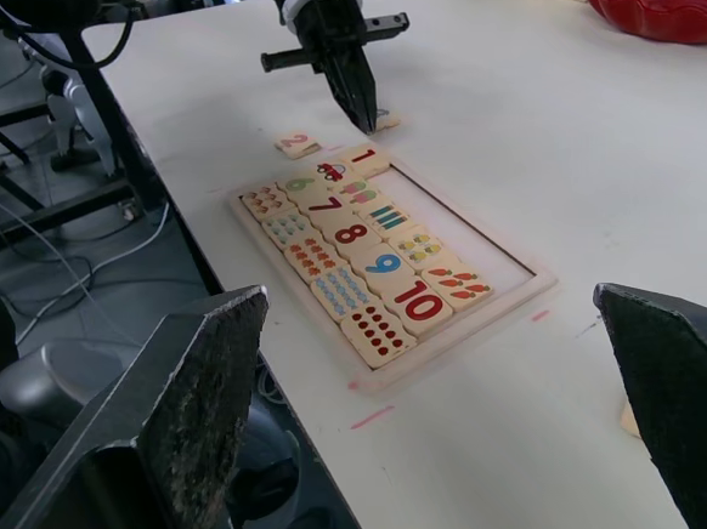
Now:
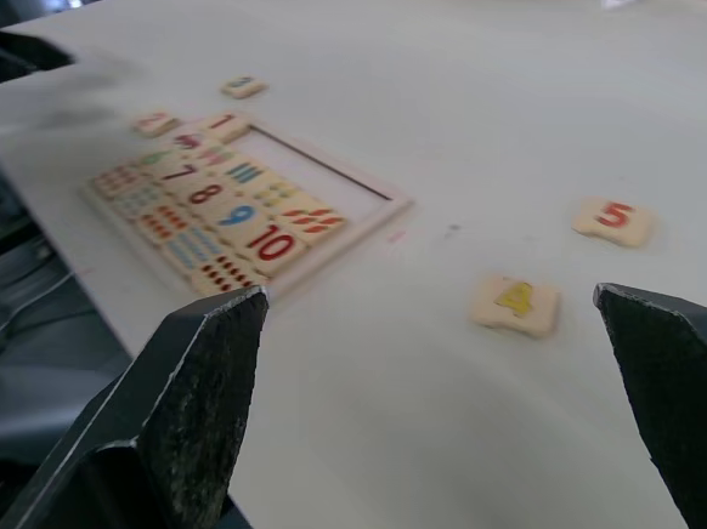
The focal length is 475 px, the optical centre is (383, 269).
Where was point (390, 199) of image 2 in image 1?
[535, 274]
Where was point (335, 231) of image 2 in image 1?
[481, 300]
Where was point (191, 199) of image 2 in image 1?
[337, 237]
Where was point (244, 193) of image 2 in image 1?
[389, 240]
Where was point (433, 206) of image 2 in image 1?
[578, 291]
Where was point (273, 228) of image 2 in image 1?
[420, 285]
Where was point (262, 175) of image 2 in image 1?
[406, 223]
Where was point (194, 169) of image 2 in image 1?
[339, 204]
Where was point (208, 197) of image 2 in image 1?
[354, 237]
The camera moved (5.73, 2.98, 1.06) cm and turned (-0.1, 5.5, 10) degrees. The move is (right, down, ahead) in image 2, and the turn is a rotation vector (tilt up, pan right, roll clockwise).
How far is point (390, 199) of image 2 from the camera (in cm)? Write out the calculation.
Match in image 1: (535, 274)
Lens distortion: small
Corrected for the turn = (535, 274) rotated by (0.1, -5.5, -10) degrees = (485, 251)
Shift in x = 485 - 390 = 95 px
Pixels from centre = 485 - 383 = 102 px
Depth = (focal length * move right - pixels from centre * move ahead) / shift = (475 * 5.73 - 102 * 1.06) / 95 = (2721.75 - 108.12) / 95 = 2613.63 / 95 = 27.5 cm
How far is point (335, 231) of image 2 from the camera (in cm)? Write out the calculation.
Match in image 1: (481, 300)
Lens distortion: small
Corrected for the turn = (481, 300) rotated by (0.1, -5.5, -10) degrees = (438, 285)
Shift in x = 438 - 335 = 103 px
Pixels from centre = 438 - 383 = 55 px
Depth = (focal length * move right - pixels from centre * move ahead) / shift = (475 * 5.73 - 55 * 1.06) / 103 = (2721.75 - 58.3) / 103 = 2663.45 / 103 = 25.9 cm
